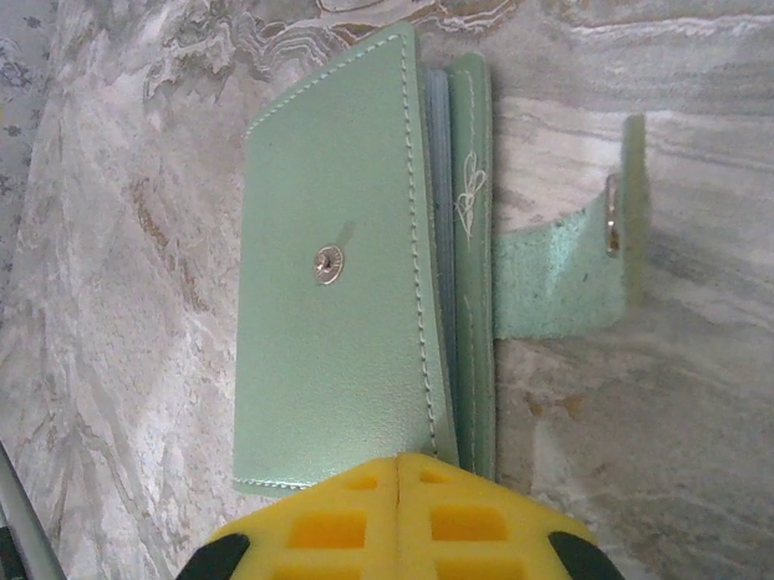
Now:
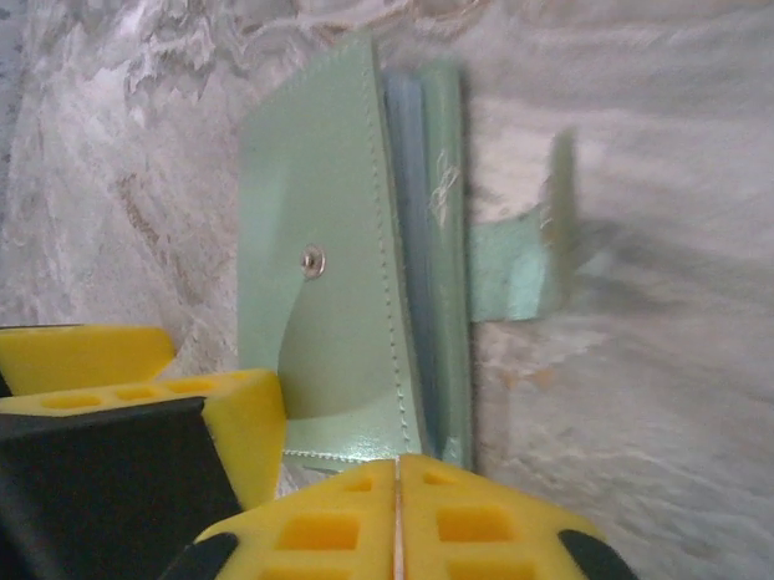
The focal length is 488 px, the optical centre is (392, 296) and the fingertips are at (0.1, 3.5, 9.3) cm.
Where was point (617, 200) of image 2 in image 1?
[668, 207]
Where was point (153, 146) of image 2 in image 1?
[168, 149]
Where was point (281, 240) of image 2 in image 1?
[293, 242]
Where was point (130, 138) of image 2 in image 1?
[145, 142]
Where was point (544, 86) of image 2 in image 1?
[584, 84]
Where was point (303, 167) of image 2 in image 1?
[318, 164]
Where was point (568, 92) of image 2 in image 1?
[610, 91]
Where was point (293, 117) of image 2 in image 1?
[310, 112]
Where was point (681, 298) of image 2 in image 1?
[742, 319]
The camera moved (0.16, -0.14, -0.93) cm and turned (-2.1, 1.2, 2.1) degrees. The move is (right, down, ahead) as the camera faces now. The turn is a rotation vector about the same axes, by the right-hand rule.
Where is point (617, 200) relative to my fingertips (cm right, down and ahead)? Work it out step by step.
Match in image 1: (668, 207)
Lens distortion: small
With the camera's turn undone = (668, 207) rotated by (2.1, -1.2, -2.1) degrees = (653, 180)
Disparity in x = 653 - 617 = 36 px
Pixels from centre = 653 - 392 = 261 px
Depth = (focal length * move right - pixels from centre * move ahead) / disparity = (488 * 0.16 - 261 * (-0.93)) / 36 = (78.08 - (-242.73)) / 36 = 320.81 / 36 = 8.9 cm
Right of the camera = (x - centre x) * depth / focal length = (617 - 392) * 8.9 / 488 = 4.1 cm
Down from the camera = (y - centre y) * depth / focal length = (200 - 296) * 8.9 / 488 = -1.8 cm
From the fingertips = (right, down, depth) - fingertips = (4.1, -1.8, 8.9) - (0.1, 3.5, 9.3) = (4.0, -5.3, -0.4) cm
Between the fingers? no
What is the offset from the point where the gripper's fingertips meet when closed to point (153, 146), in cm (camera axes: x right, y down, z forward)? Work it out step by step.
Match in image 1: (168, 149)
Lens distortion: small, but the shift is too small to rely on once the turn is undone
Depth by eye ~ 23.9 cm
Right of the camera ~ -11.8 cm
Down from the camera ~ -7.5 cm
From the fingertips = (right, down, depth) - fingertips = (-11.8, -7.5, 23.9) - (0.1, 3.5, 9.3) = (-11.9, -11.0, 14.6) cm
Between the fingers? no
